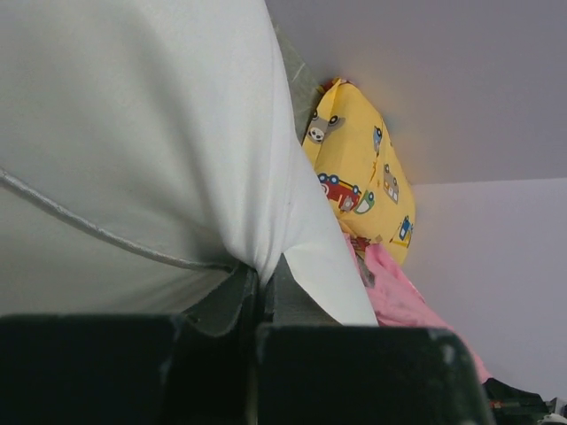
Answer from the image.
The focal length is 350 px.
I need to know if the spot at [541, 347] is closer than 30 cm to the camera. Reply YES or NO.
NO

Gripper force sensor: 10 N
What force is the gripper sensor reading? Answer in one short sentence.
The gripper force sensor reads 10 N.

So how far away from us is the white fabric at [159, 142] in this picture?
approximately 12.4 cm

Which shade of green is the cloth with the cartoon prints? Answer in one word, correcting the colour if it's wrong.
Yellow

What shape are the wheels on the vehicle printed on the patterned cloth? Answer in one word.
Round

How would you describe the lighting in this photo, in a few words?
Dim and soft

